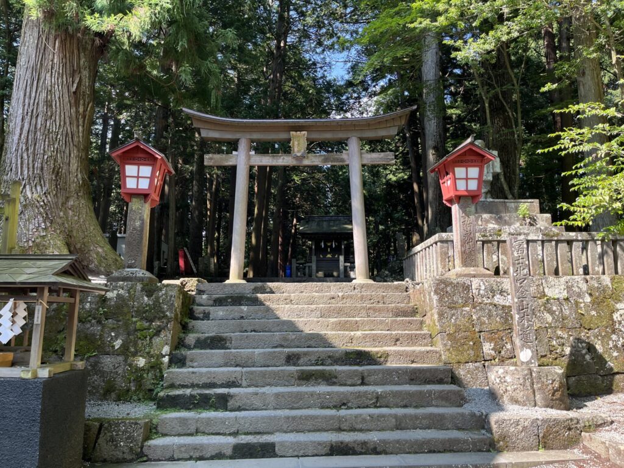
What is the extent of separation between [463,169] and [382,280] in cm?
820

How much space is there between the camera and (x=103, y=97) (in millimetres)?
13195

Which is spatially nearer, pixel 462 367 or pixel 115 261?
pixel 462 367

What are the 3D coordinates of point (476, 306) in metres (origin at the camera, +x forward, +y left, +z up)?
(5.18, -1.97, -0.87)

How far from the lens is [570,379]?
16.9 feet

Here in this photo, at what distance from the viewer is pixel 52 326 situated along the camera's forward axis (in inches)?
193

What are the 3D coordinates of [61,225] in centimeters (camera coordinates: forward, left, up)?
(615, 356, 12)

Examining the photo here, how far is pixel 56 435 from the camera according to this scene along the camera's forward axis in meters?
3.25

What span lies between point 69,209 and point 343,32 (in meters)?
12.9

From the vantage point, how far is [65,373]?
3.48m

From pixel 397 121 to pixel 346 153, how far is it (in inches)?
43.5

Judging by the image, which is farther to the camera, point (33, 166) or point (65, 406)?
point (33, 166)

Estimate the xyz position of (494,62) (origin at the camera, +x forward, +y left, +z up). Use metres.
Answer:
(10.70, -4.50, 4.23)

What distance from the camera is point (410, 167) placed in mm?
18812

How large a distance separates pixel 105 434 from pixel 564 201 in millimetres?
12494

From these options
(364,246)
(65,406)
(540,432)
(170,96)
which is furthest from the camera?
(170,96)

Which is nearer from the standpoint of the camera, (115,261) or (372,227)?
(115,261)

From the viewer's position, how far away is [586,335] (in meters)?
5.31

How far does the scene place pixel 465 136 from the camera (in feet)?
52.3

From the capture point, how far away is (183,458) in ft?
12.5

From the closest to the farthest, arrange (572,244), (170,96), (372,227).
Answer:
(572,244) < (170,96) < (372,227)

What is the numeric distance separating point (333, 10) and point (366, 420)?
52.4ft

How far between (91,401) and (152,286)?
4.43ft
